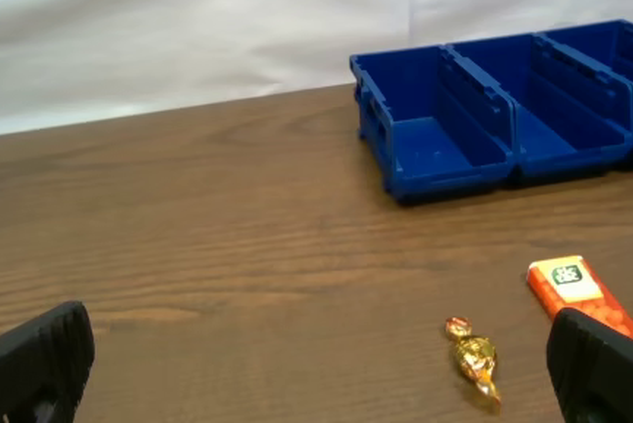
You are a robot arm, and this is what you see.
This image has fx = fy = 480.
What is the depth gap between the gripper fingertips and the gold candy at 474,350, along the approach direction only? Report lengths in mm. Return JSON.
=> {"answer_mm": 122}
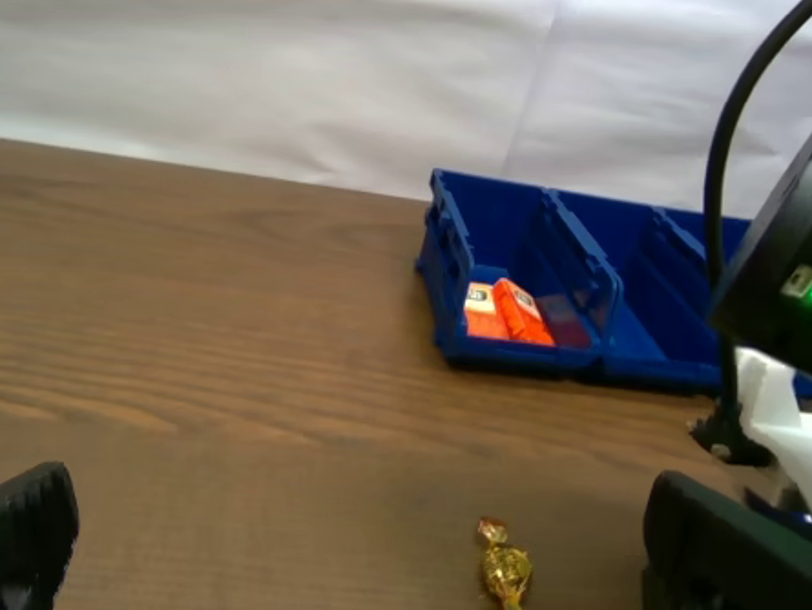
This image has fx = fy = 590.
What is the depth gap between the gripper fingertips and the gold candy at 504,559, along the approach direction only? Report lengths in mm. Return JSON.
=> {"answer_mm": 118}
